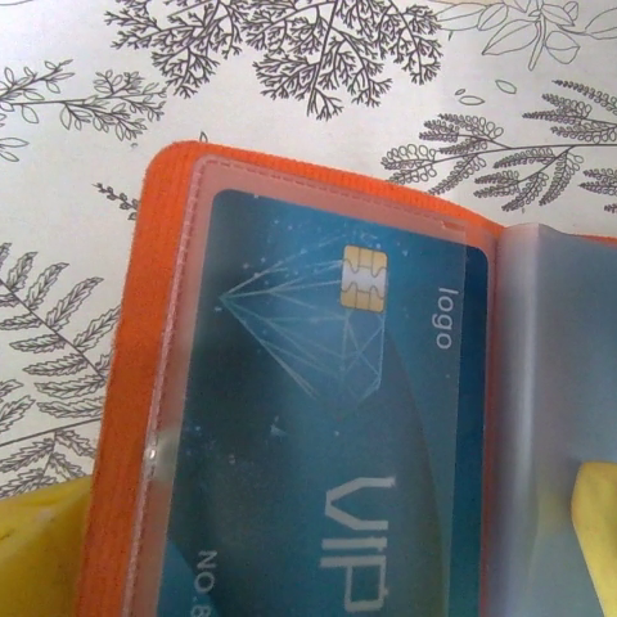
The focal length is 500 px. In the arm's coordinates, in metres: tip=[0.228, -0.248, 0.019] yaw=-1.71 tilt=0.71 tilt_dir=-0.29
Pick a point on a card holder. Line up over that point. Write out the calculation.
Card holder: at (116, 386)
Spot straight below the gripper: (350, 492)
Gap right in the picture ≈ -0.038 m
Gap up in the picture ≈ 0.017 m
Picture right, in the arm's axes = (cos(yaw), sin(yaw)) = (cos(-1.71), sin(-1.71)) = (-0.139, -0.990)
Picture up, in the arm's axes = (-sin(yaw), cos(yaw)) = (0.990, -0.139)
Move = gap right × picture right + gap up × picture up = -0.038 × (-0.139, -0.990) + 0.017 × (0.990, -0.139) = (0.022, 0.035) m
New position = tip + move = (0.228, -0.248) + (0.022, 0.035) = (0.250, -0.213) m
Length of the move = √(0.022² + 0.035²) = 0.041 m
Lined up before moving (within 0.02 m)? 0.041 ≥ 0.02, so no
